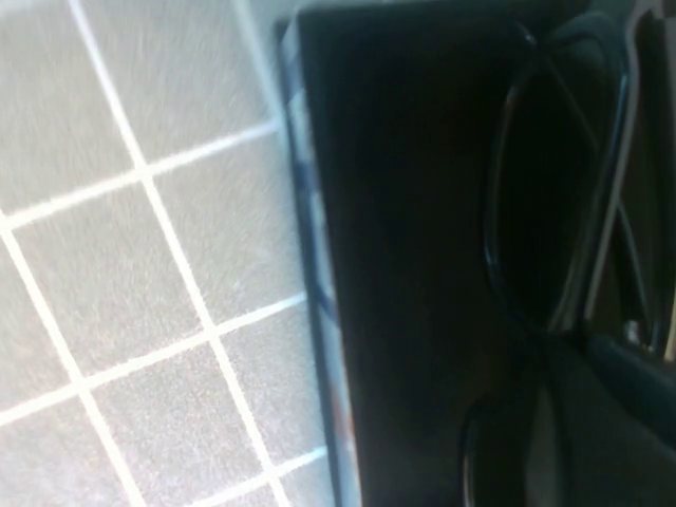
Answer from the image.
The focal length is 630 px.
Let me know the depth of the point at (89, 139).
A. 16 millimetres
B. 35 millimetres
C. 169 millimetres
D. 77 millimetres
C.
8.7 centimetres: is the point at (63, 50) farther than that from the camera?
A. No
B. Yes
B.
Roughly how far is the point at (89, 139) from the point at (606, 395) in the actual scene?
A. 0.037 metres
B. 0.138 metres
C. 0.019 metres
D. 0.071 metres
B.
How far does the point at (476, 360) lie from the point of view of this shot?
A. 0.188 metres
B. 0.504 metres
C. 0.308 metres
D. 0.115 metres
A.
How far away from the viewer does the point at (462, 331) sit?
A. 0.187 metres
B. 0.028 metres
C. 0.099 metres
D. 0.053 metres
A.
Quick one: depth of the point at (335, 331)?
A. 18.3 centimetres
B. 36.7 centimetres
A.
